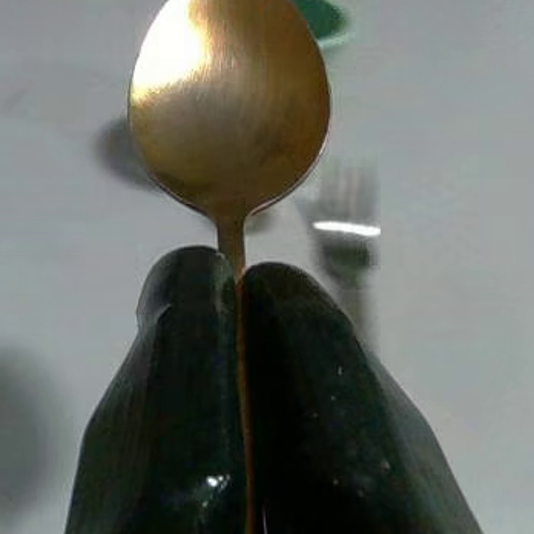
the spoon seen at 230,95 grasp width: 4.3 cm
